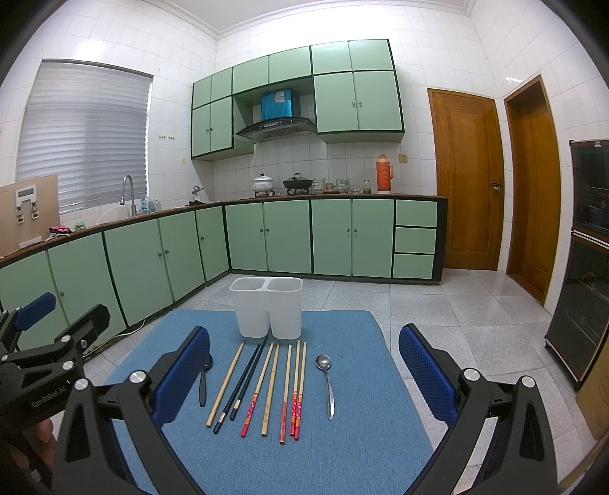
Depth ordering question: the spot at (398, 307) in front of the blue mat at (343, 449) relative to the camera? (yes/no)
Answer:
no
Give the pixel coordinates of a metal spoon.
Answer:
(327, 385)
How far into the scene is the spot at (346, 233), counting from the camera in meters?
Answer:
approx. 1.97 m
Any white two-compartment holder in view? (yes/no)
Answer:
yes
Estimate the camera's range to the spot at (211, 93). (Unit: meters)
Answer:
approx. 2.04 m
